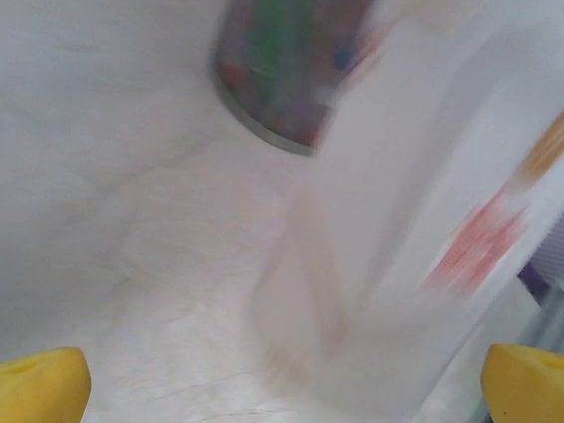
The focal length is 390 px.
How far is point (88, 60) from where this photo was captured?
387 millimetres

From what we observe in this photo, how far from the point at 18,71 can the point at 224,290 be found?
0.266 m

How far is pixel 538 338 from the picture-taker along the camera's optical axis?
50.9 centimetres

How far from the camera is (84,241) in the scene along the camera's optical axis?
297 millimetres

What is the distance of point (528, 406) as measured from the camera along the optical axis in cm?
7.7

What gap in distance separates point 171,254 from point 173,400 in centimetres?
11.2

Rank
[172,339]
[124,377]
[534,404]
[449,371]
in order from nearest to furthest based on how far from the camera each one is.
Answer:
1. [534,404]
2. [124,377]
3. [172,339]
4. [449,371]

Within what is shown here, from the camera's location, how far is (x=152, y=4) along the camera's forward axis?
47.8 cm

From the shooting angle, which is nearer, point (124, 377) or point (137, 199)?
point (124, 377)

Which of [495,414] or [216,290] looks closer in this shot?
[495,414]

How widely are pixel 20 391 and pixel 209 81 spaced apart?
0.428m

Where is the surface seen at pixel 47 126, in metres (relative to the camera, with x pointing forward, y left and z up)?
(0.331, 0.199, 0.072)

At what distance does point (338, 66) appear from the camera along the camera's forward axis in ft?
1.169

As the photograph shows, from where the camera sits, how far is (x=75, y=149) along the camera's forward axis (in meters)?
0.332

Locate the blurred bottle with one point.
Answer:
(436, 209)

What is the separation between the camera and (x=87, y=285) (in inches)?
11.12

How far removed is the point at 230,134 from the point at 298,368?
249 mm

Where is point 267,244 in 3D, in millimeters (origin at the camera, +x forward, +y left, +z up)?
(377, 14, -32)
